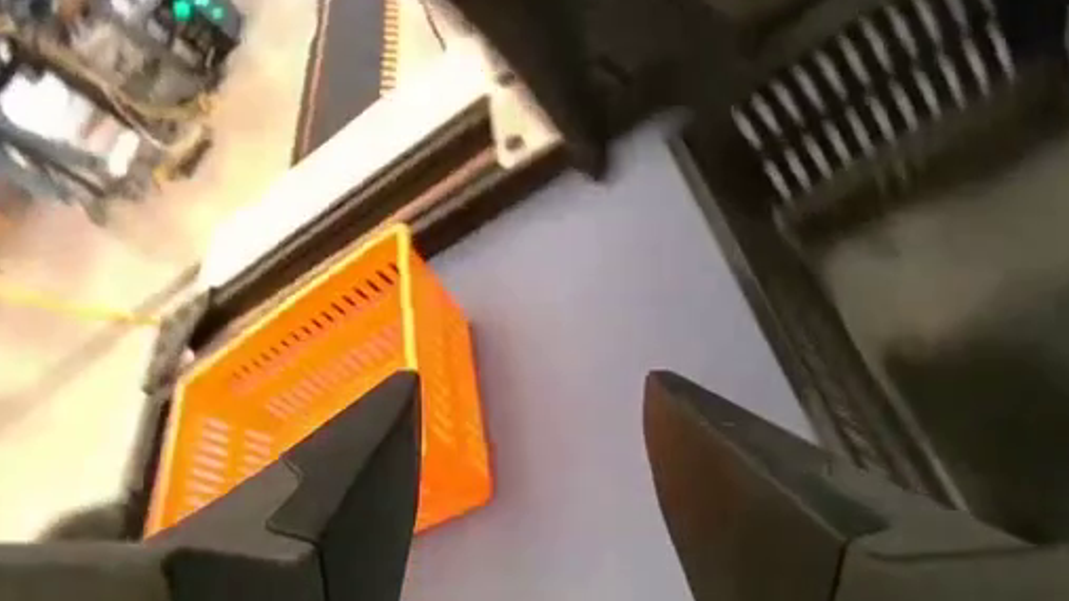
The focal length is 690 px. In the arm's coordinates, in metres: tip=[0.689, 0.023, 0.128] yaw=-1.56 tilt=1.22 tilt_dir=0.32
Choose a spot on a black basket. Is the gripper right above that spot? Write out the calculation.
Black basket: at (916, 173)
Going straight down, the gripper lands at: (792, 597)
Offset right in the picture ~ 0.075 m
Offset up in the picture ~ 0.103 m
Picture right, in the arm's axes = (cos(yaw), sin(yaw)) = (cos(-1.56), sin(-1.56)) = (0.011, -1.000)
Picture up, in the arm's axes = (-sin(yaw), cos(yaw)) = (1.000, 0.011)
Move = offset right * picture right + offset up * picture up = 0.075 * (0.011, -1.000) + 0.103 * (1.000, 0.011) = (0.104, -0.074) m
New position = tip + move = (0.689, 0.023) + (0.104, -0.074) = (0.793, -0.051) m
Length of the move = sqrt(0.104**2 + (-0.074)**2) = 0.128 m
Lined up (within 0.02 m)? 0.128 >= 0.02, so no
